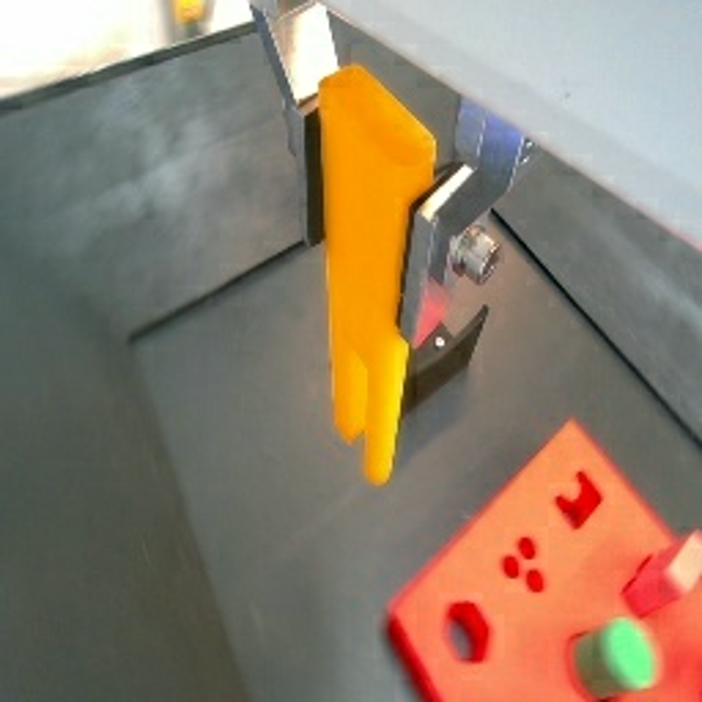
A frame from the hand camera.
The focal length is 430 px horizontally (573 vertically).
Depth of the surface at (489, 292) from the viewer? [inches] 21.8 inches
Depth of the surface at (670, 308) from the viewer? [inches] 19.4 inches
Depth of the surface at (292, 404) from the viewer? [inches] 18.3 inches
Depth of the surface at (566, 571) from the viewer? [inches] 13.8 inches
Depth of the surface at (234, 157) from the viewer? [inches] 20.5 inches
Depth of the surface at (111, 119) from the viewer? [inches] 18.2 inches
